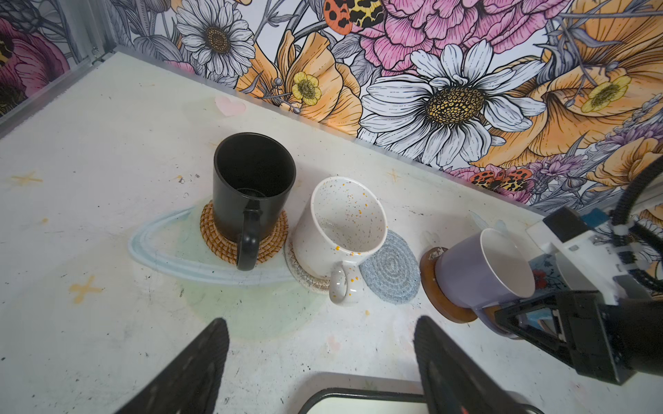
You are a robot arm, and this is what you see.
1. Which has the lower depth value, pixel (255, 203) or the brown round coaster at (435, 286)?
Pixel (255, 203) is closer to the camera.
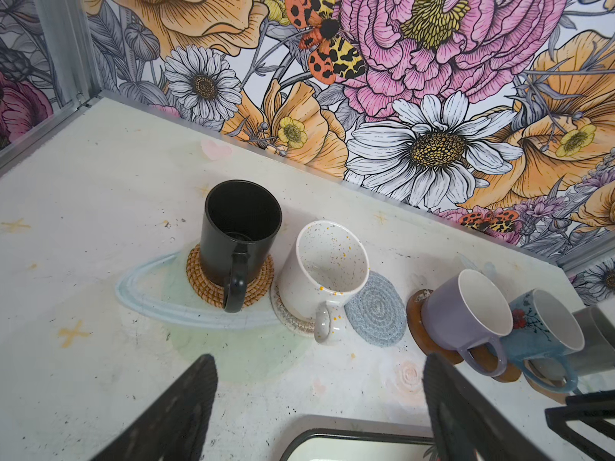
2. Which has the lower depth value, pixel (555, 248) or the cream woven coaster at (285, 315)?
The cream woven coaster at (285, 315) is closer to the camera.
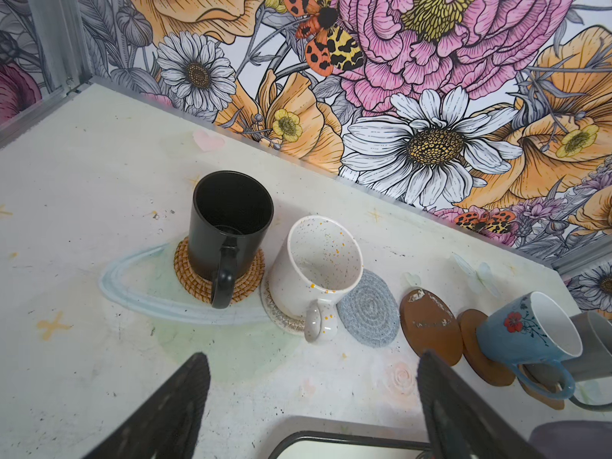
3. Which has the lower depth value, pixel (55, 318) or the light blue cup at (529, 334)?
Pixel (55, 318) is closer to the camera.
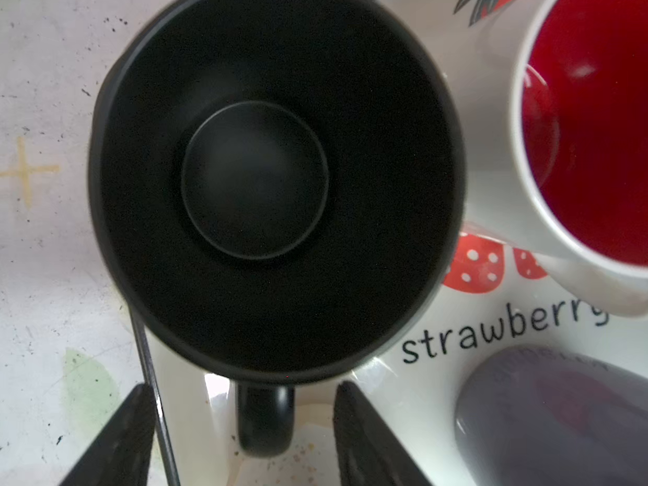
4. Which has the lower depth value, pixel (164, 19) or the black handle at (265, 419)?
Pixel (164, 19) is closer to the camera.
